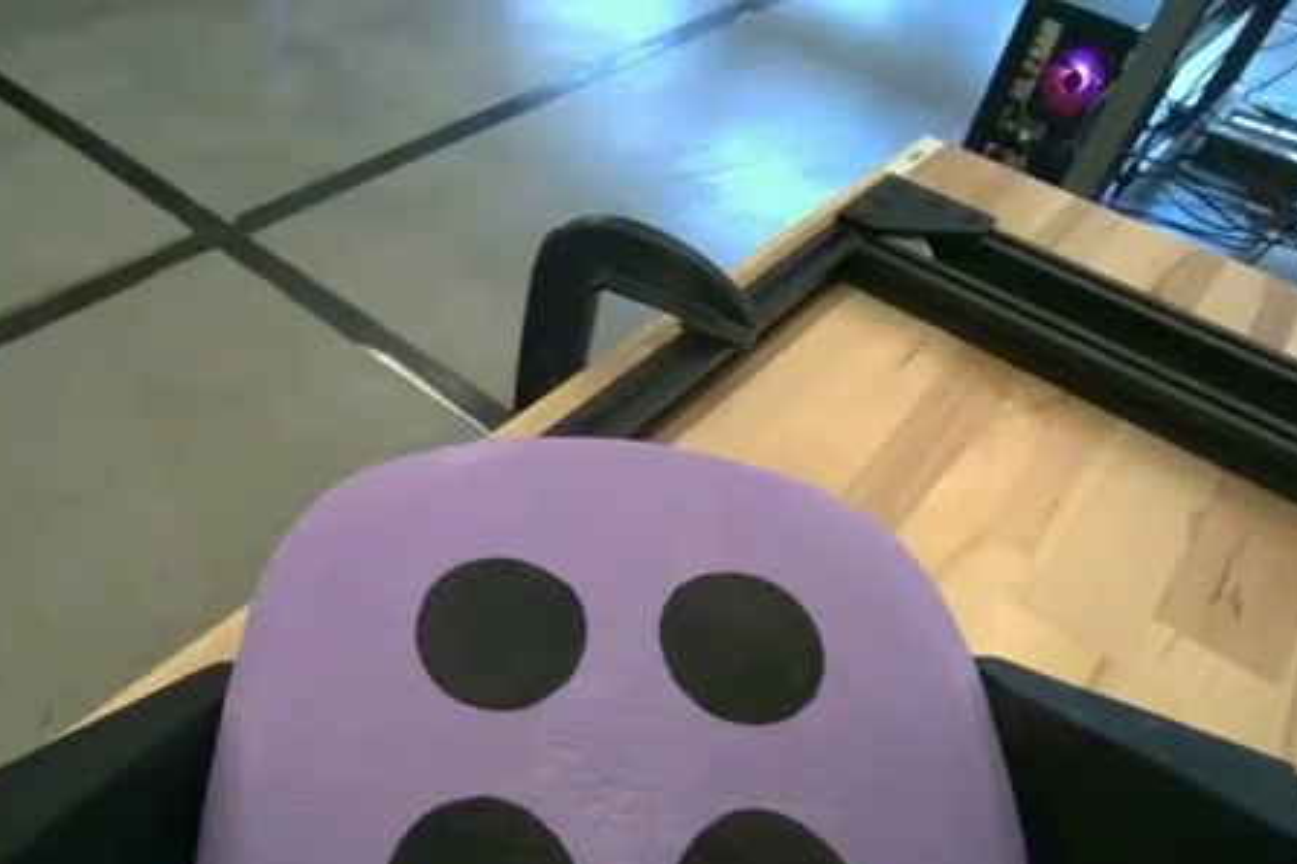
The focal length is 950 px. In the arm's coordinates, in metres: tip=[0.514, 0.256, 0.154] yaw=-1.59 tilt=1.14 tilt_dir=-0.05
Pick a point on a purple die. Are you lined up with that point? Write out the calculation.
Purple die: at (612, 804)
Spot straight below the gripper: (616, 696)
Gap right in the image ≈ -0.004 m
Gap up in the image ≈ -0.022 m
Image right, in the arm's axes = (cos(yaw), sin(yaw)) = (cos(-1.59), sin(-1.59)) = (-0.019, -1.000)
Image up, in the arm's axes = (-sin(yaw), cos(yaw)) = (1.000, -0.019)
Move = gap right × image right + gap up × image up = -0.004 × (-0.019, -1.000) + (-0.022) × (1.000, -0.019) = (-0.022, 0.004) m
Target = tip + move = (0.514, 0.256) + (-0.022, 0.004) = (0.492, 0.260) m
Distance to move = √((-0.022)² + 0.004²) = 0.022 m
Lined up (within 0.02 m)? 0.022 ≥ 0.02, so no
